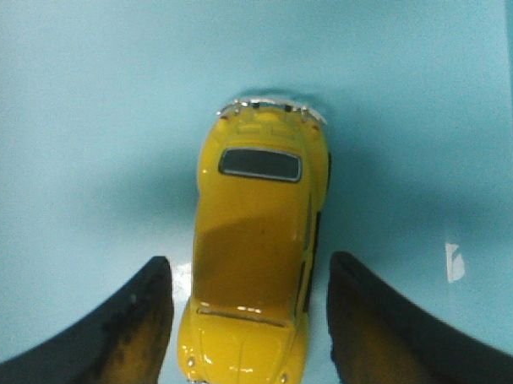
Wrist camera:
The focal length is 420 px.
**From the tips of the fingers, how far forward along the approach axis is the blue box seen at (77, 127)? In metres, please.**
0.072 metres

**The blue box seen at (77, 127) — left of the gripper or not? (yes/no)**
yes

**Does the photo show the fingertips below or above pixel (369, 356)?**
above

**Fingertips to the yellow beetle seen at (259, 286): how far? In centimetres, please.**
1.3 centimetres

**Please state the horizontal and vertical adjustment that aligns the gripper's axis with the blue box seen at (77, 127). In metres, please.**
left: 0.068 metres / up: 0.034 metres

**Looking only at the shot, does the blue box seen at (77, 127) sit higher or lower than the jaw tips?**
higher

